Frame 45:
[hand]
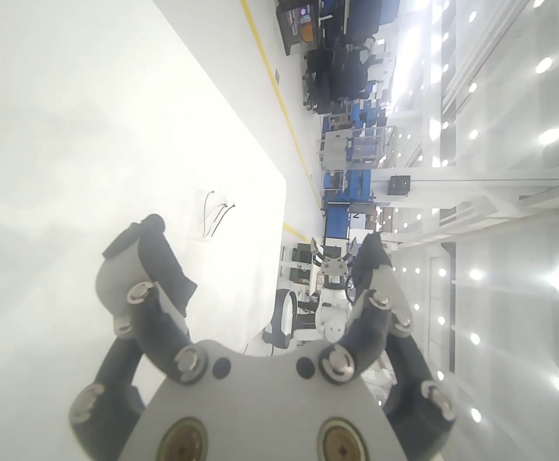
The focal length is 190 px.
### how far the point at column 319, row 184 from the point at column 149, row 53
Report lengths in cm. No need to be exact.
563

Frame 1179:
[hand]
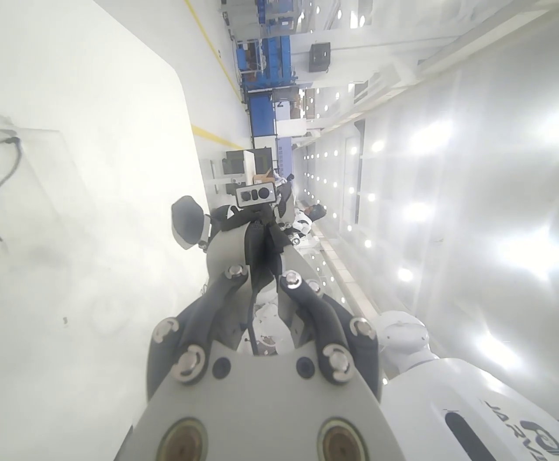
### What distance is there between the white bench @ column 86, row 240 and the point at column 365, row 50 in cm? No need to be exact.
617

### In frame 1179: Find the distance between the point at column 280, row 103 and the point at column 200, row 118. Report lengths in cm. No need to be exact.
427

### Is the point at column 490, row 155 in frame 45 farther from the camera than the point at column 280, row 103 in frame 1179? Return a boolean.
false

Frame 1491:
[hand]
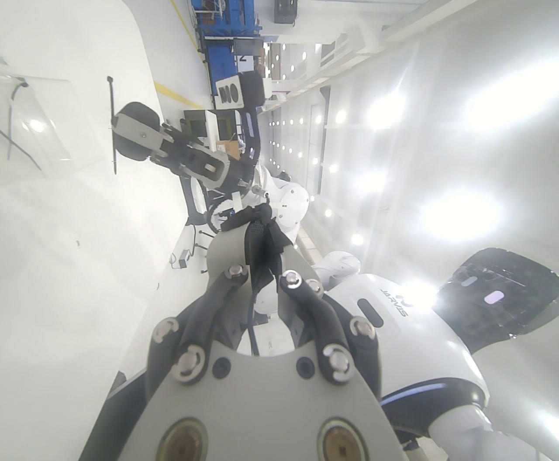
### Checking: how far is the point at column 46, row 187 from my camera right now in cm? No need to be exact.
24

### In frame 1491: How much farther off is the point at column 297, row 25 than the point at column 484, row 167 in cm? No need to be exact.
160

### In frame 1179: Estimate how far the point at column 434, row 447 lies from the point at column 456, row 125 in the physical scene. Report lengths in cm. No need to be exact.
480

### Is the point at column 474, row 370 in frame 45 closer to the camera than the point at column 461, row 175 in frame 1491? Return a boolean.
false

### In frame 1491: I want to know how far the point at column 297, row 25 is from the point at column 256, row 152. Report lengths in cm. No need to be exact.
614

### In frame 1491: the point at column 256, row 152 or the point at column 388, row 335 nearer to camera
point at column 256, row 152

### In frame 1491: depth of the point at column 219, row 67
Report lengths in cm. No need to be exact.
521

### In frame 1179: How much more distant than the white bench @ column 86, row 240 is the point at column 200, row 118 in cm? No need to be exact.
239

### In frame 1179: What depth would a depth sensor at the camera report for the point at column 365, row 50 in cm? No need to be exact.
433

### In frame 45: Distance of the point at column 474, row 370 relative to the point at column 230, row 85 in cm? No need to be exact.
647

